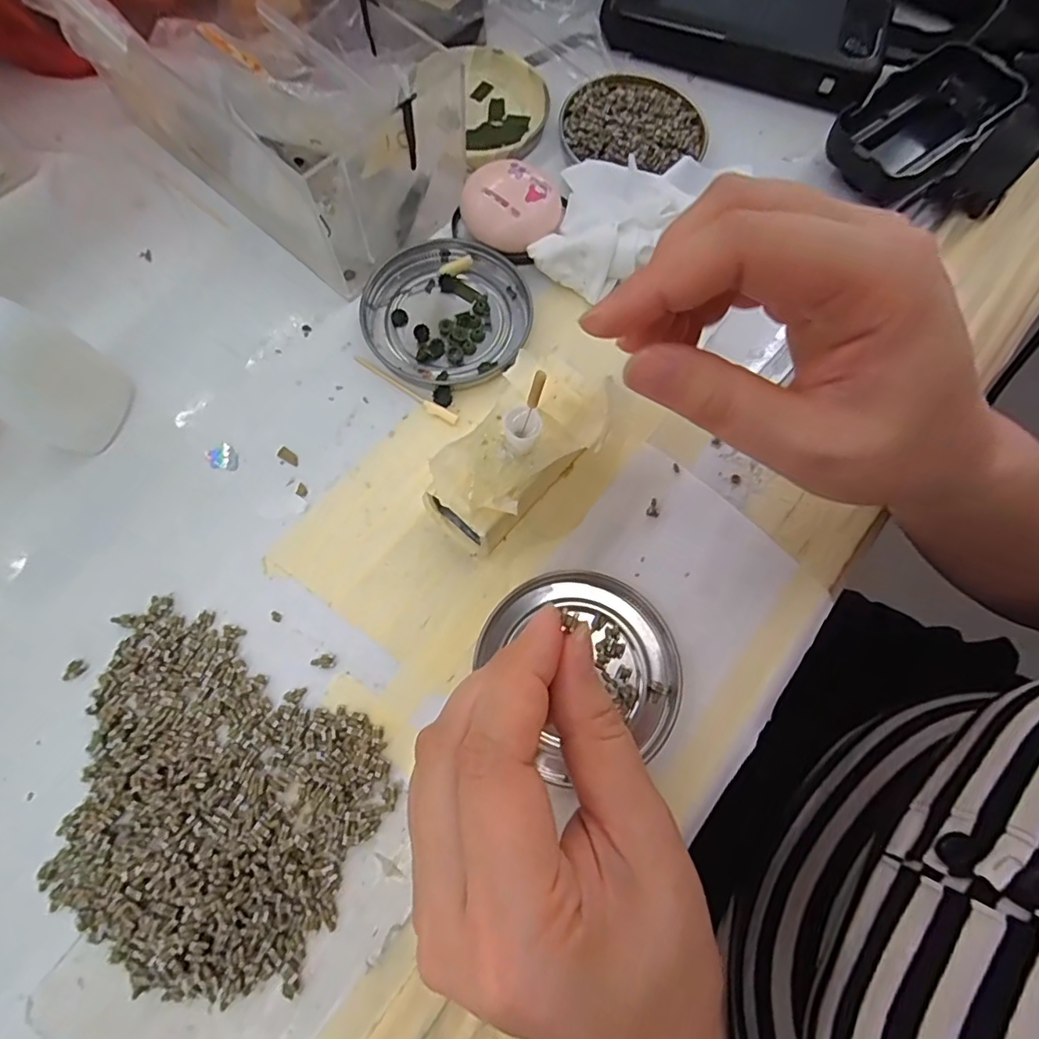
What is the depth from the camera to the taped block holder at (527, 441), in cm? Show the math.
Edge pixels: (585, 377), (452, 538)
Physical size parallel to the image plane ≈ 8.6 cm
Size in pixels = √((585 − 452)² + (538 − 377)²) = 209 px
Focal length ≈ 570 px
Depth = focal length × physical size ÷ size in pixels = 570 × 8.6 ÷ 209 = 23.5 cm
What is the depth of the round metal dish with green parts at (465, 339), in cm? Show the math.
Edge pixels: (359, 316), (532, 316)
Physical size parallel to the image plane ≈ 8.4 cm
Size in pixels = 532 − 359 = 173 px
Depth = focal length × physical size ÷ size in pixels = 570 × 8.4 ÷ 173 = 27.7 cm
